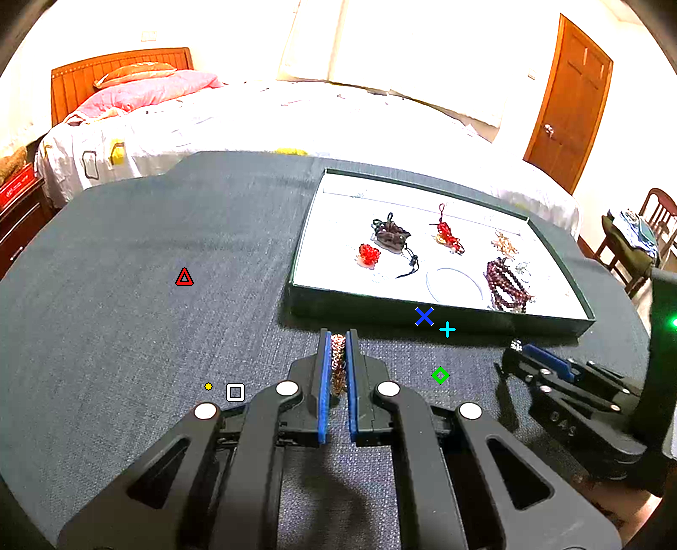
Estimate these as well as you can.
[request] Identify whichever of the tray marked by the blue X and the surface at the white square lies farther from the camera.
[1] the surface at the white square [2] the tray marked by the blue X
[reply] 2
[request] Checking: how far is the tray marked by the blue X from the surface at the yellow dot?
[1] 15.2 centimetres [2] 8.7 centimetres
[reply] 1
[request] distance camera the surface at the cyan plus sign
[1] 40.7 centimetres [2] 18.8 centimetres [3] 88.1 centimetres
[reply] 2
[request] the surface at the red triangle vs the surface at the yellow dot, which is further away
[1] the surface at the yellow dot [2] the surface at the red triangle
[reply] 2
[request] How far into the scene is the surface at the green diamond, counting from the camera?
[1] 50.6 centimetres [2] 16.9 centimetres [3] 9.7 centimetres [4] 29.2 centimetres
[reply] 2
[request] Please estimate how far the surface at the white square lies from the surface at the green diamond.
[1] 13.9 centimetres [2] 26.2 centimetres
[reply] 1
